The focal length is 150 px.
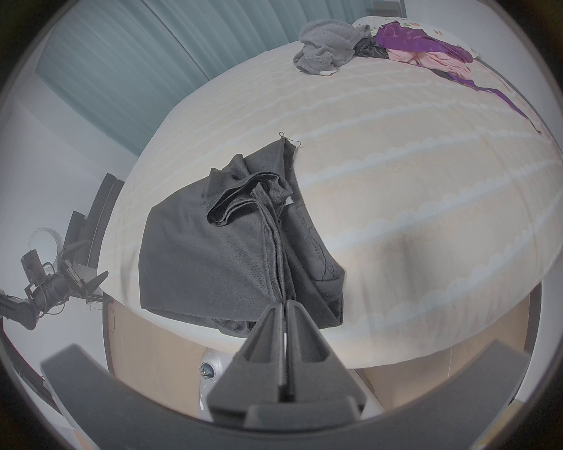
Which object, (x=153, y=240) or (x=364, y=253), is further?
(x=153, y=240)

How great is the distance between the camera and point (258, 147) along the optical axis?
0.725ft

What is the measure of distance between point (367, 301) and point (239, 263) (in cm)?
11.4

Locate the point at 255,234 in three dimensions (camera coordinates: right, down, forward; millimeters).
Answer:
(-24, 9, 140)

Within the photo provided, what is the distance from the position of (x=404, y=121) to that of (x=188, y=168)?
1.297 feet

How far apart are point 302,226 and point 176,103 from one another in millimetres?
1987

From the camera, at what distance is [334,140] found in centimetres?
17.5

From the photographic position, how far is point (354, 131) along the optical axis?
6.66 inches

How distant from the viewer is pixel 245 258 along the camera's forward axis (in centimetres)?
13.3

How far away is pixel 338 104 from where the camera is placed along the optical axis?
198 millimetres

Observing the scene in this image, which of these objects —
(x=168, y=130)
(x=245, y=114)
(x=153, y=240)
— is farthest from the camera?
(x=168, y=130)

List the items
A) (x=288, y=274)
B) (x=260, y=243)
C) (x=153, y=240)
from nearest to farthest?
(x=288, y=274)
(x=260, y=243)
(x=153, y=240)

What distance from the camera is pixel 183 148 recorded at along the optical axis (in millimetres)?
349

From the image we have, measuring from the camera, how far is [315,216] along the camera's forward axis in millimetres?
149

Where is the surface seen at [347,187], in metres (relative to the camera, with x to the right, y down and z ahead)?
(0.068, -0.039, 0.148)

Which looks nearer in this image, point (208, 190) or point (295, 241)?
point (295, 241)

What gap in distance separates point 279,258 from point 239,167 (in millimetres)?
126

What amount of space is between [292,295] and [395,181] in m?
0.146

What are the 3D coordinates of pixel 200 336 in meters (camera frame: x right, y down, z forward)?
(-0.099, 0.136, 0.146)

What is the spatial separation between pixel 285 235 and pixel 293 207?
0.106ft

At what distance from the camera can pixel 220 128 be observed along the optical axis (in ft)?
0.996

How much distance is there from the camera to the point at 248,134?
247mm

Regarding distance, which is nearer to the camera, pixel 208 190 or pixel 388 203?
pixel 388 203
